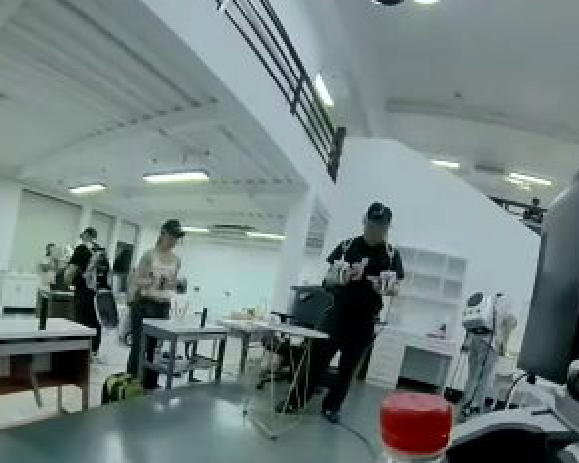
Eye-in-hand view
What's the depth to pixel (410, 165)? In m, please. Number only.
4.61
please estimate depth for pixel (414, 420)
In m, please. Number only.
0.10
Taking 3.6 m as the threshold, is pixel (267, 374) beyond it from the camera? Write 1 for yes and 0 for no.
0
